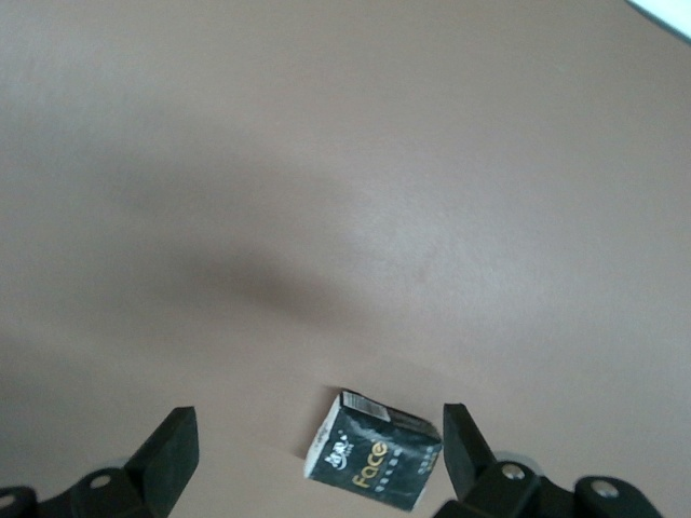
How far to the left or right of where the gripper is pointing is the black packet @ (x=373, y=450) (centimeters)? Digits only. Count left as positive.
-2.7
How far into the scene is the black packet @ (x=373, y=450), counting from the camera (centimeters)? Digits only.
25.0
